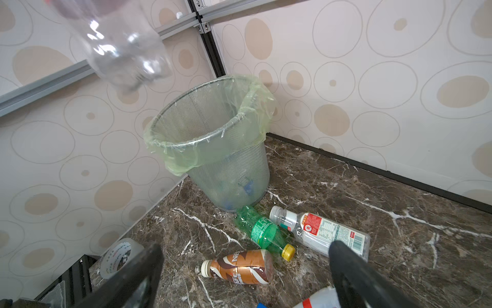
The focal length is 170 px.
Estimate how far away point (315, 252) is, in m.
0.39
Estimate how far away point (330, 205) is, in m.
0.45
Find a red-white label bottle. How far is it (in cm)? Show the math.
Location: (324, 234)
Opposite edges: (314, 249), (325, 218)
Size in pixels = √((325 − 314)² + (249 − 218)²) = 33 px
Real size ≈ 6.6 cm
Depth = focal length × real size ÷ size in pixels = 170 × 6.6 ÷ 33 = 34.0 cm
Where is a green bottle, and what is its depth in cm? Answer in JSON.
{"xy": [262, 231], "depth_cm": 39.0}
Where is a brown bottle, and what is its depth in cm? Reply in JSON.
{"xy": [239, 269], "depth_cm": 35.3}
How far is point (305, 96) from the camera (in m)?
0.53
